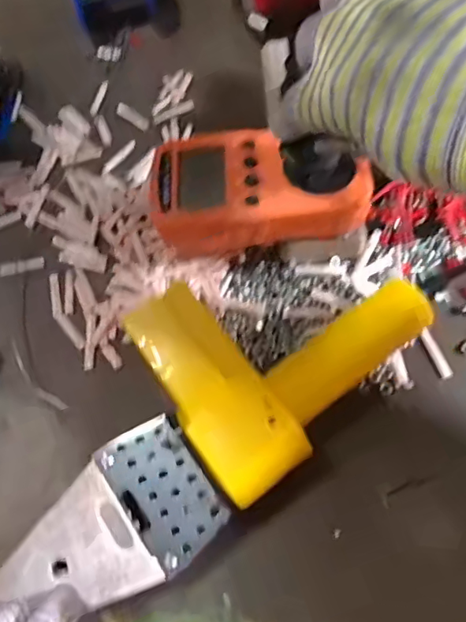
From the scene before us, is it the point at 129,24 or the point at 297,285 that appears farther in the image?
the point at 129,24

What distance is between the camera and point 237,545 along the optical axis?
292 millimetres

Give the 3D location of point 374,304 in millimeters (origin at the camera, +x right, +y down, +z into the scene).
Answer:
(75, -4, 288)

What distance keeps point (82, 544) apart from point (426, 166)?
0.241m

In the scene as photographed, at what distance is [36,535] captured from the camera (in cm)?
27.6

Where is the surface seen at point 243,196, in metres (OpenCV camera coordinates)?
(0.006, -0.066, 0.308)

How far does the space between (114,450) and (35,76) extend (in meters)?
0.314

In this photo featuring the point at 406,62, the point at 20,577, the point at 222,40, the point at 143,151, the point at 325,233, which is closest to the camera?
the point at 406,62

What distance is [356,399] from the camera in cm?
32.5

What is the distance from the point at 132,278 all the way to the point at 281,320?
103 mm

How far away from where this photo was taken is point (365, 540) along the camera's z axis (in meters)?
0.296

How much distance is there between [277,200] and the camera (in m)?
0.306

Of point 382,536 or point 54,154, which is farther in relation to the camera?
point 54,154

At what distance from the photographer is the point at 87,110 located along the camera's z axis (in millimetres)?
415

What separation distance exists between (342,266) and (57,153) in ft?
0.754

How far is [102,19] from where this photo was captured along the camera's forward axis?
452 mm

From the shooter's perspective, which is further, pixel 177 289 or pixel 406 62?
pixel 177 289

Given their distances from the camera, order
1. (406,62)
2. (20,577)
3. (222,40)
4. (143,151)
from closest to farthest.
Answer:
(406,62) → (20,577) → (143,151) → (222,40)

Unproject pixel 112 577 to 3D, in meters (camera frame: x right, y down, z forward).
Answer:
(-0.060, 0.132, 0.268)

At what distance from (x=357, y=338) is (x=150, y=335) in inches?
4.30

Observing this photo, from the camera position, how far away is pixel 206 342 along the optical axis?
28.3 cm

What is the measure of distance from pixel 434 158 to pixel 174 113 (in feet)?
0.853

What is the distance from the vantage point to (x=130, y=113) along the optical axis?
1.360 ft
